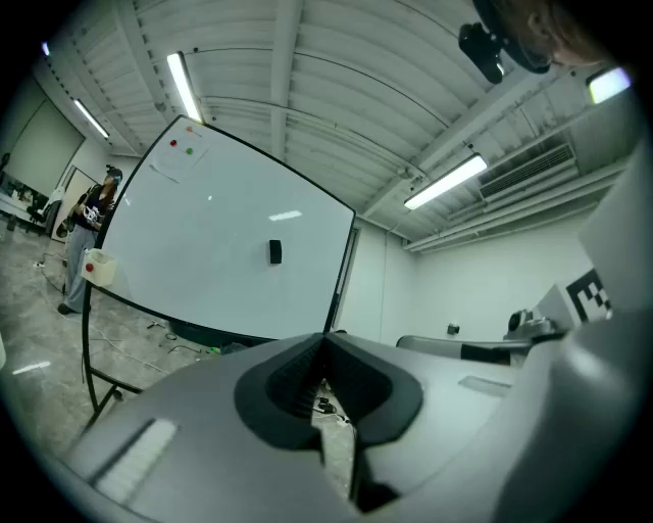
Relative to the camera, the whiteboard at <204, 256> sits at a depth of 0.5 metres.
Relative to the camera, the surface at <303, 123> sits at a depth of 1.5 metres.
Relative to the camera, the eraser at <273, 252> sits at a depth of 0.6 metres.
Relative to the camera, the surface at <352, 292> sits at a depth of 2.5 metres.
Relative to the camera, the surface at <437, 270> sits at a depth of 2.6 metres.
